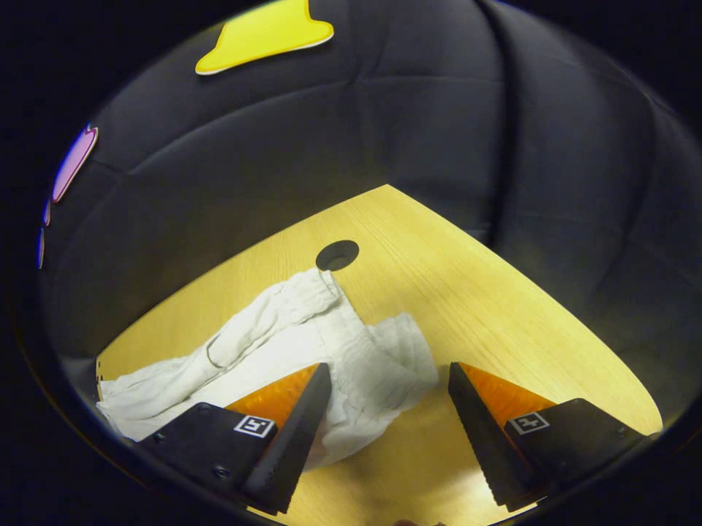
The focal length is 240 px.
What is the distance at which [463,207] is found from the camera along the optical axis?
15.47 inches

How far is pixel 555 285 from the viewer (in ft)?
0.977

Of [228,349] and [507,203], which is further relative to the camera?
[507,203]

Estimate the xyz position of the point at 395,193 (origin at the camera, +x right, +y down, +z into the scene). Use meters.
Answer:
(0.068, -0.127, 0.353)

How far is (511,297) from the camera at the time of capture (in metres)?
0.160

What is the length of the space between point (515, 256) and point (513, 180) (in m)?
0.163

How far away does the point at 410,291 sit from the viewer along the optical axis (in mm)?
204

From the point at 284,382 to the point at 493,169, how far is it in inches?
17.59

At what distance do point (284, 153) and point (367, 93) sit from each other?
15.0 cm

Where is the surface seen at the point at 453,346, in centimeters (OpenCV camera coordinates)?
(7.3, 7.0, 14.8)

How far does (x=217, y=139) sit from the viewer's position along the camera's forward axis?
0.218m

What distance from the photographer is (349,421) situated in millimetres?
118

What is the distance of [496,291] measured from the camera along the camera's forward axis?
170 millimetres

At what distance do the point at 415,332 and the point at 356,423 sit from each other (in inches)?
3.47

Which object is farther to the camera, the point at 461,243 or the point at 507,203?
the point at 507,203

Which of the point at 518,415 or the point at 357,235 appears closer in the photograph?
the point at 518,415

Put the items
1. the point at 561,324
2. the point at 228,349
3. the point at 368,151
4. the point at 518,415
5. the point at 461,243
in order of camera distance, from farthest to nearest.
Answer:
the point at 368,151 → the point at 461,243 → the point at 228,349 → the point at 561,324 → the point at 518,415

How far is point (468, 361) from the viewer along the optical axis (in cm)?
13.5

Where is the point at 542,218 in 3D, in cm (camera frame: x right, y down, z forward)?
(31.5, -8.9, 28.9)

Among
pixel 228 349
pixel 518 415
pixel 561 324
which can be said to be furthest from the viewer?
pixel 228 349

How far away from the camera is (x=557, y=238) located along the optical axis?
0.902 ft

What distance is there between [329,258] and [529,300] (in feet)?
0.712

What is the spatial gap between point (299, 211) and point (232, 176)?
127 millimetres
